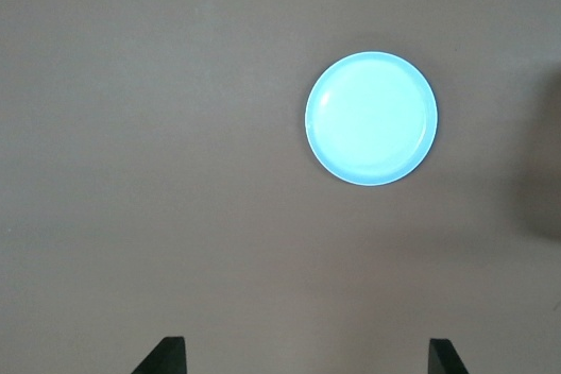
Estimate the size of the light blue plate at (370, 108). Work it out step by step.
Physical size ≈ 18.5 cm
Opposite edges: (324, 165), (417, 71)
Size in pixels = √((417 - 324)² + (165 - 71)²) = 132 px
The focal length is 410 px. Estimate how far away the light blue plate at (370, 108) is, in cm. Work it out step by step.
Depth = focal length × physical size / size in pixels = 410 × 18.5 / 132 = 57.5 cm
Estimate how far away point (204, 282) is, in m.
0.661
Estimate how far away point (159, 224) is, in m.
0.645
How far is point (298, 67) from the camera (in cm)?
58.9
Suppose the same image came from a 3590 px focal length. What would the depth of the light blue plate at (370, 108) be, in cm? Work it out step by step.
Depth = focal length × physical size / size in pixels = 3590 × 18.5 / 132 = 503.1 cm
